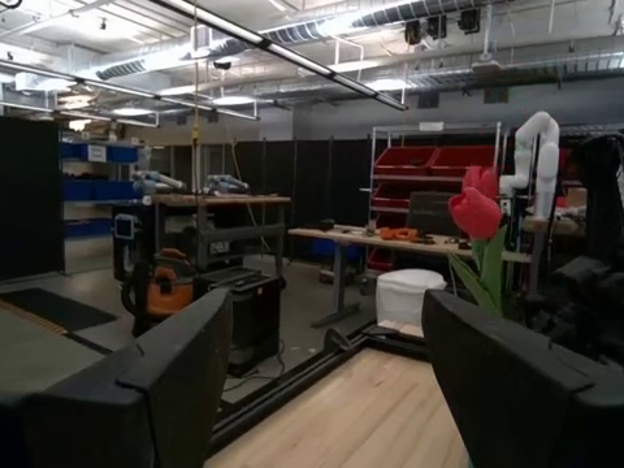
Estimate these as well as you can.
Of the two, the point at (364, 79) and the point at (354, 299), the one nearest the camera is the point at (354, 299).
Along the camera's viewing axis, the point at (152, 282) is 2.9 m out.
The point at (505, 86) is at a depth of 4.7 m.
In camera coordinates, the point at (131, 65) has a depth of 5.2 m.
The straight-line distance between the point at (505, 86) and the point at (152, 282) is 4.2 m.
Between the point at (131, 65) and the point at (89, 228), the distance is 2.1 m.
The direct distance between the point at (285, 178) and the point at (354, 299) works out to 1.9 m.
